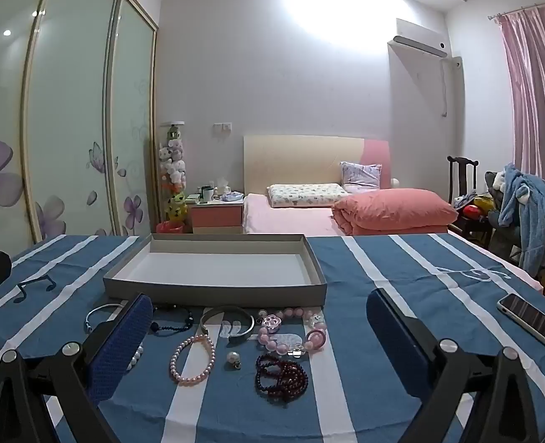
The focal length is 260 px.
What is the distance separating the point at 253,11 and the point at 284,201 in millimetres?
1990

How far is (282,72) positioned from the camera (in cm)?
220.6

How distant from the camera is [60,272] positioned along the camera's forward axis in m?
0.38

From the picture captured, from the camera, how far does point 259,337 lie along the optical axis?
0.915 ft

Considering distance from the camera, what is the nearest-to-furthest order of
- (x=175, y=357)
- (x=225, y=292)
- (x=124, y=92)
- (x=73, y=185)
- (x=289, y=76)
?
(x=175, y=357) → (x=225, y=292) → (x=73, y=185) → (x=124, y=92) → (x=289, y=76)

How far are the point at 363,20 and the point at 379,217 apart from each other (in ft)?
7.75

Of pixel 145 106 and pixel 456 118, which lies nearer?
pixel 145 106

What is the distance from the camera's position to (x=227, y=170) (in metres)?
2.41

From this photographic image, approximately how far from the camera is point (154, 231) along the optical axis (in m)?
2.33

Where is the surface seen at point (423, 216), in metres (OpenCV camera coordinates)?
(0.859, -0.027, 1.291)

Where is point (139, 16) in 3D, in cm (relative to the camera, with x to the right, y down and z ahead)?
(-113.3, -179.0, 149.3)

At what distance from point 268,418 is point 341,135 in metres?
2.55

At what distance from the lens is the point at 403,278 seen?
0.41 m

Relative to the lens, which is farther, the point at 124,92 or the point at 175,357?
the point at 124,92

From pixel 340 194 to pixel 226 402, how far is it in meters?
2.01

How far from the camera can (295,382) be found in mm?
213

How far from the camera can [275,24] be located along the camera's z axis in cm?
204.8

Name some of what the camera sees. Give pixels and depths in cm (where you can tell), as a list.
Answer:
- phone (529, 319)
- single pearl charm (233, 359): 23.7 cm
- chunky pink bead bracelet (294, 331)
- coiled dark red bead strand (281, 375)
- pink pearl bracelet (193, 359)
- grey open bangle (227, 319)
